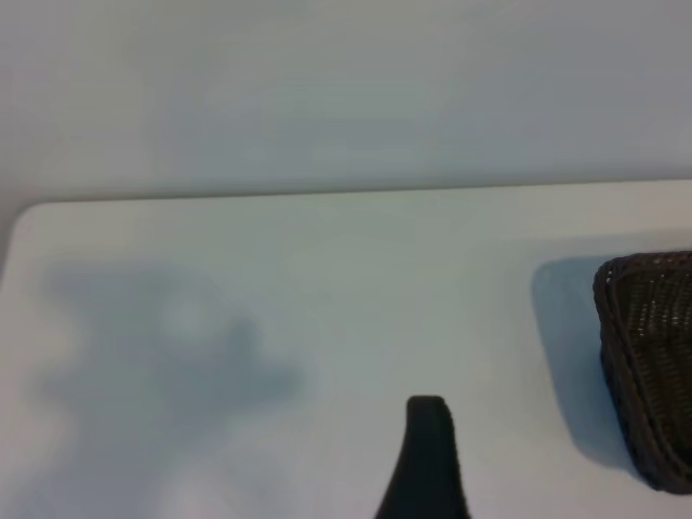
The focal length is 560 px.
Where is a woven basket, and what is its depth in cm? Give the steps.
Pixel: (642, 291)
Edges: (642, 254), (642, 476)
Span in pixels = 476 - 254 = 222 px
Physical span ≈ 21.7 cm
Depth = focal length * physical span / span in pixels = 560 * 21.7 / 222 = 54.7 cm
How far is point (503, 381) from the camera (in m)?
0.582
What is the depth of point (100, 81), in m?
0.575
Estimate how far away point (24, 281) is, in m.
0.618
